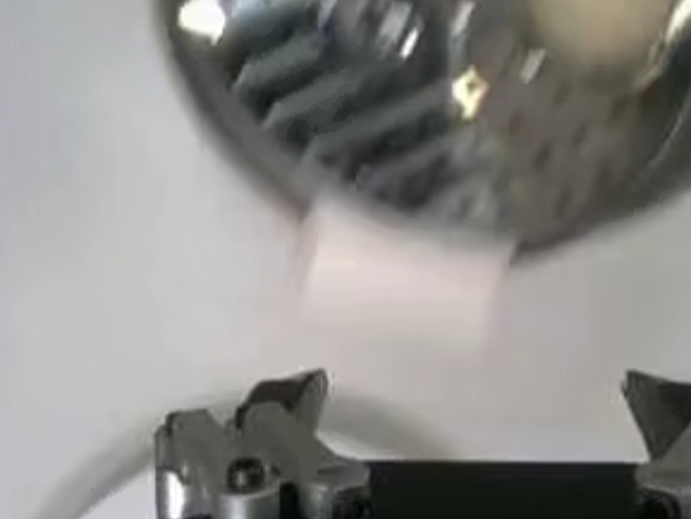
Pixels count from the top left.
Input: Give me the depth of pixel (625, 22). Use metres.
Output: 0.354m.
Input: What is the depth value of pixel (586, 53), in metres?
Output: 0.367m.
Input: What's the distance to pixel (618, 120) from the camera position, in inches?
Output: 14.8in.
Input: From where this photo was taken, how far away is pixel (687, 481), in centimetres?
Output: 14.7cm.
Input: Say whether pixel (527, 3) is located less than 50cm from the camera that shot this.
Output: Yes.
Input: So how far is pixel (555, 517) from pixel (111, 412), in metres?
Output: 0.386m.
